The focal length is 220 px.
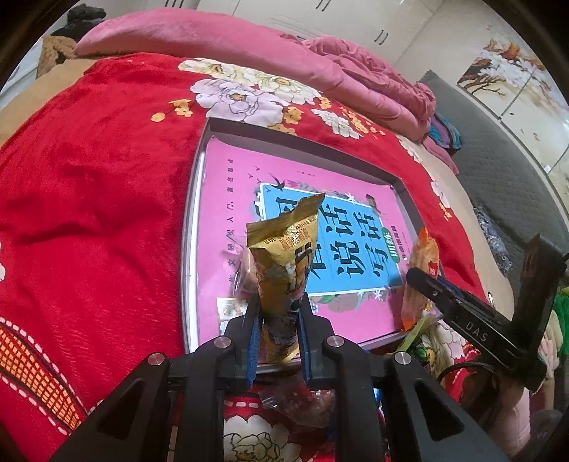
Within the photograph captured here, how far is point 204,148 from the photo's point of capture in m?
0.188

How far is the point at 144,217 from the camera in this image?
143 mm

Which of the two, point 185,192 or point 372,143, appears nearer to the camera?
point 185,192

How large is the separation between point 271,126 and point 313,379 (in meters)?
0.307

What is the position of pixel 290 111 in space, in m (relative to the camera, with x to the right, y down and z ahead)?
(0.016, -0.203, 0.293)

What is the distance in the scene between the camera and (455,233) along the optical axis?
373mm

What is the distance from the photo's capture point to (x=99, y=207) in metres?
0.129

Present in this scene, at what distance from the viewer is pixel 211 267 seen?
150mm

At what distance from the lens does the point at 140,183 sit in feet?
0.490

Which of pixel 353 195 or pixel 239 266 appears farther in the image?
pixel 353 195

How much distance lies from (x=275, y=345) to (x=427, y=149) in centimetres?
140.0

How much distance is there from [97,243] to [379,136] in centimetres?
56.2

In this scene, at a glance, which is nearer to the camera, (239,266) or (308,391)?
(308,391)

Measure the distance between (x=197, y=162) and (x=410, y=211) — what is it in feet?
0.983

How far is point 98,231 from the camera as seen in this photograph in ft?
0.421

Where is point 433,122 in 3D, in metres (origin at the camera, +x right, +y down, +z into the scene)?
(1.062, -0.843, 1.064)

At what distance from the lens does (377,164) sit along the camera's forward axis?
1.140 feet

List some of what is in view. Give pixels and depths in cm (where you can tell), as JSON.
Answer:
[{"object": "gold snack packet", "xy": [285, 259], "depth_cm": 8.4}, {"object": "grey tray", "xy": [192, 220]}]
